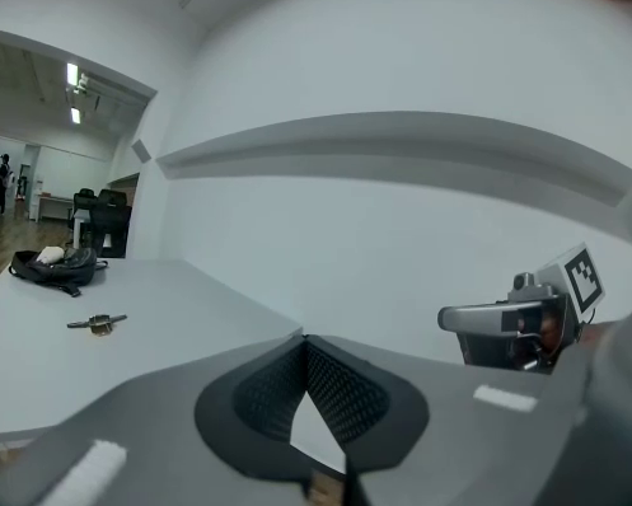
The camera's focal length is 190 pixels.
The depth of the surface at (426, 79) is 384 mm.
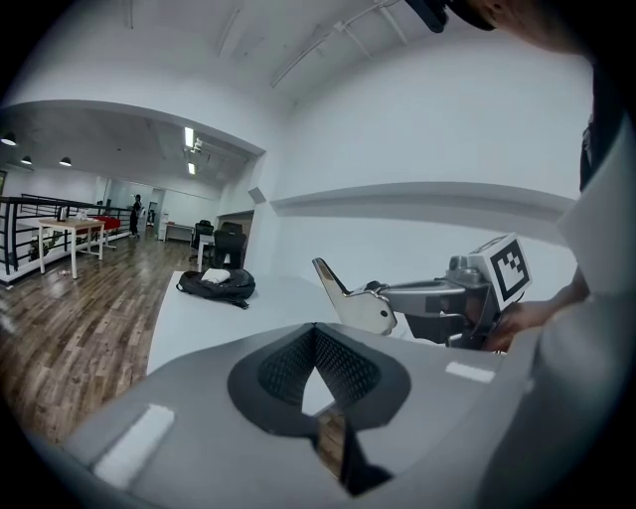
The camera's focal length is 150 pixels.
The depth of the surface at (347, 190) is 957 mm.
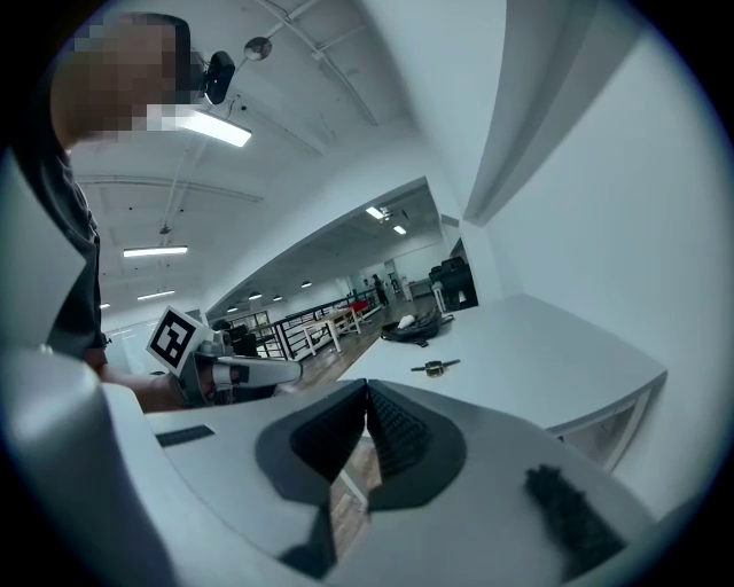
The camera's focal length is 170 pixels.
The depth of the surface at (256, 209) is 2937 mm.
